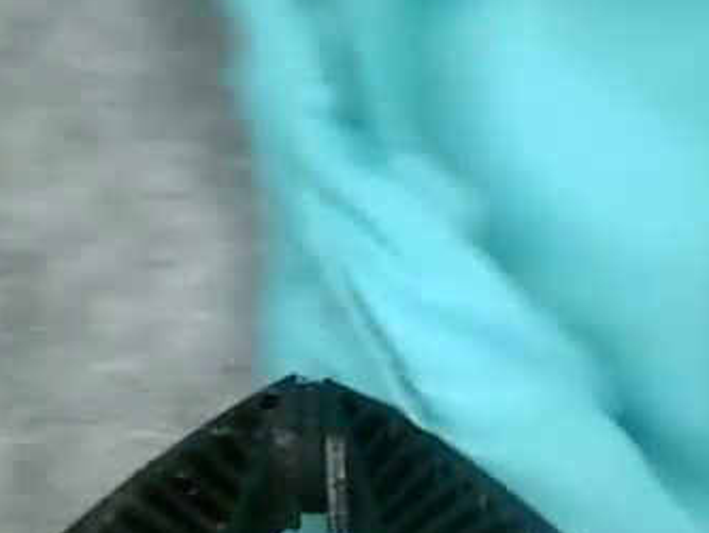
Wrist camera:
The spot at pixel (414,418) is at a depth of 12 cm.
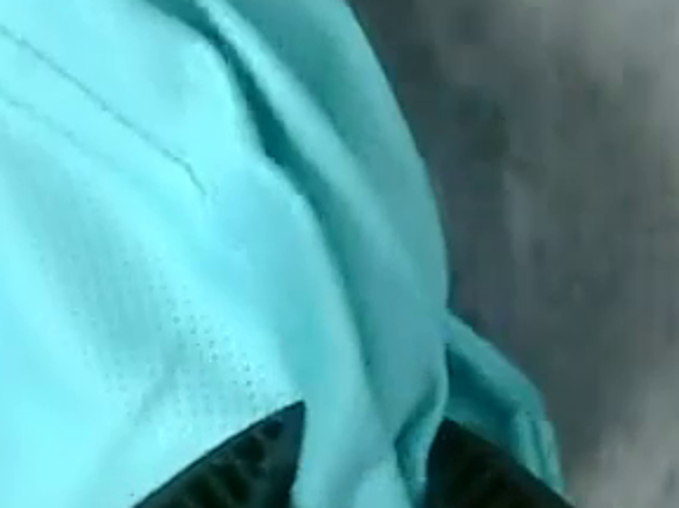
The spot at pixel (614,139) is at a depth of 15 cm.
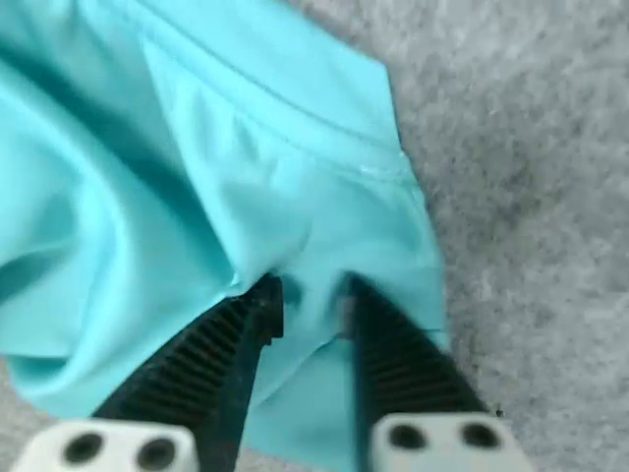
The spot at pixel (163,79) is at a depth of 11 cm.
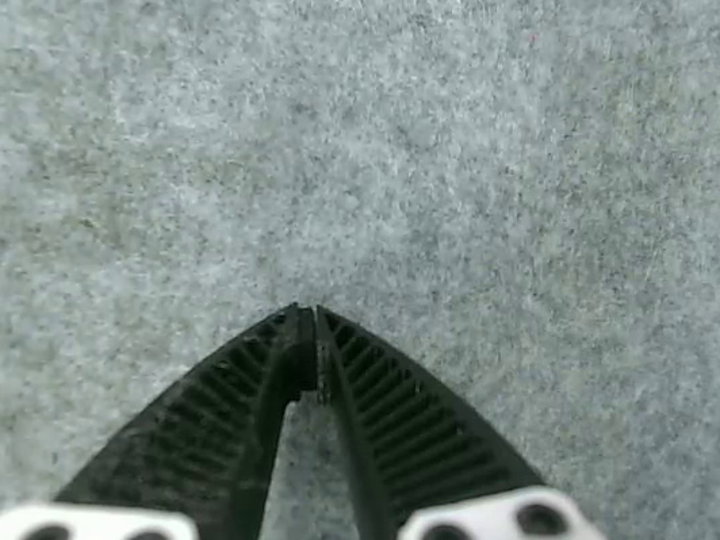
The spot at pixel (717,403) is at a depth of 14 cm.
